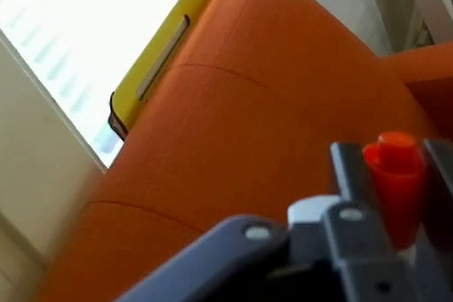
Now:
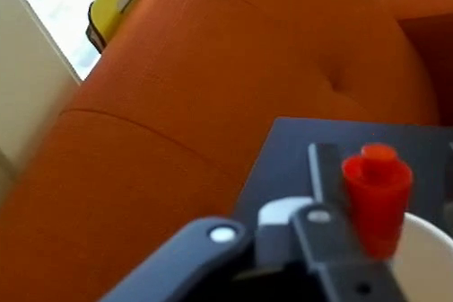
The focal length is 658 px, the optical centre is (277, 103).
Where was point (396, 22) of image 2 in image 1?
[404, 85]
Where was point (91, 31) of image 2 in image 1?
[112, 119]
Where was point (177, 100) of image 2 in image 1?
[197, 187]
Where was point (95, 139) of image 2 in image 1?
[121, 231]
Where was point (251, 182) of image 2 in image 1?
hidden
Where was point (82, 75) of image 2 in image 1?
[106, 164]
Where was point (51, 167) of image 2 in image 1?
[80, 261]
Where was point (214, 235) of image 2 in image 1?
on the gripper
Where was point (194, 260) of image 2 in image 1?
on the gripper
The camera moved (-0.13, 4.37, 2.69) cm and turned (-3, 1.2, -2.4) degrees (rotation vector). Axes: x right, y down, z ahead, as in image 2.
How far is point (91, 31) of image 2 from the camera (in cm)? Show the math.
Same point in image 1: (112, 119)
Lens distortion: small
Without the rotation = (112, 119) rotated by (3, -1.2, 2.4) degrees = (97, 77)
Disparity in y = 77 − 31 = 46 px
Pixels from centre = 77 − 103 = -26 px
Depth = (focal length × move down − pixels from centre × move ahead) / disparity = (658 × 4.37 − (-26) × 2.69) / 46 = (2875.46 − (-69.94)) / 46 = 2945.4 / 46 = 64.0 cm
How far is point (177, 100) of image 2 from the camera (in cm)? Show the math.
Same point in image 1: (197, 187)
Lens distortion: small
Without the rotation = (197, 187) rotated by (3, -1.2, 2.4) degrees = (181, 149)
Disparity in y = 149 − 100 = 49 px
Pixels from centre = 149 − 103 = 46 px
Depth = (focal length × move down − pixels from centre × move ahead) / disparity = (658 × 4.37 − 46 × 2.69) / 49 = (2875.46 − 123.74) / 49 = 2751.72 / 49 = 56.2 cm
